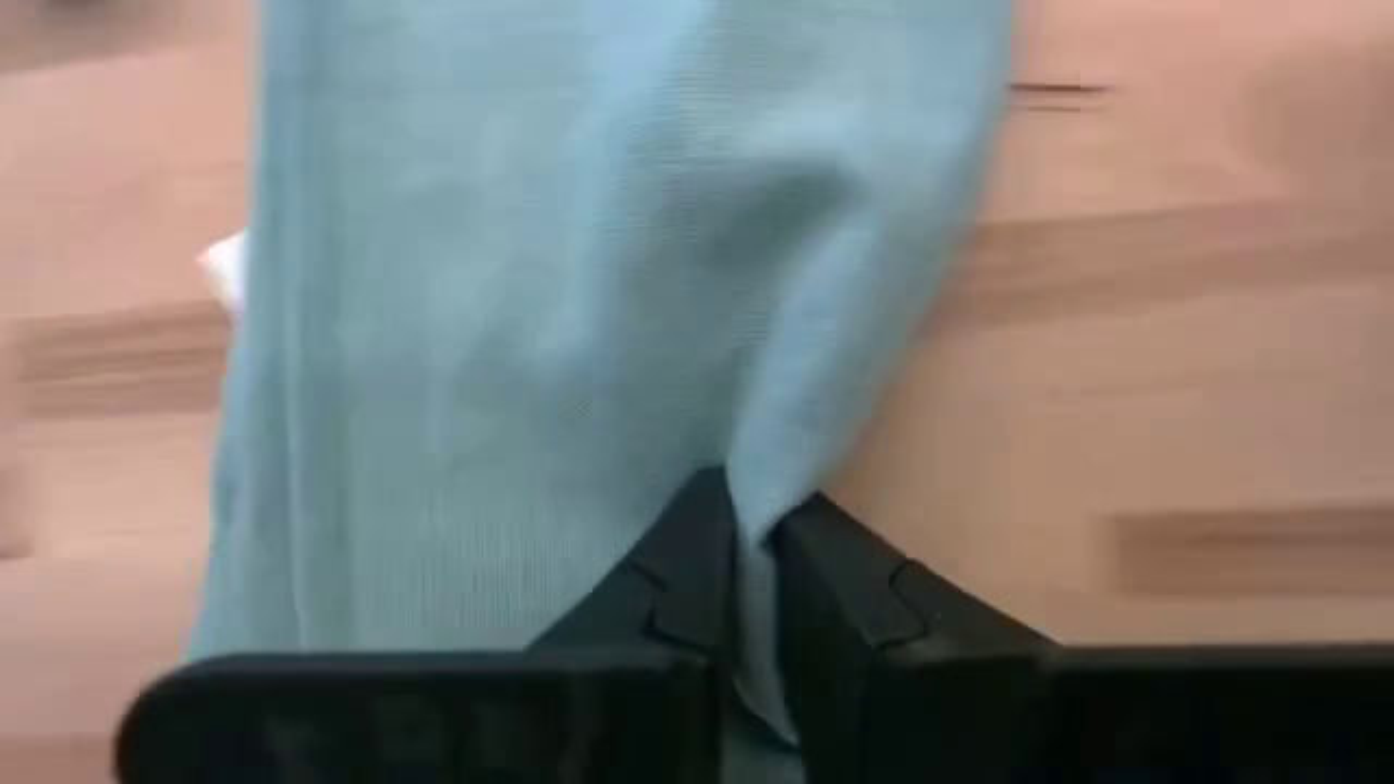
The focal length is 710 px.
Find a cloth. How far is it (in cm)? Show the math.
Position in the image: (613, 203)
Edges: (247, 295), (890, 366)
Size in pixels = √((890 − 247)² + (366 − 295)²) = 647 px
Actual size ≈ 9.9 cm
Distance from the camera = focal length × actual size ÷ size in pixels = 710 × 9.9 ÷ 647 = 10.9 cm
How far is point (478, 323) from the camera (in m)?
0.11
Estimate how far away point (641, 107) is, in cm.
10.3
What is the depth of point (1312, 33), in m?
0.10
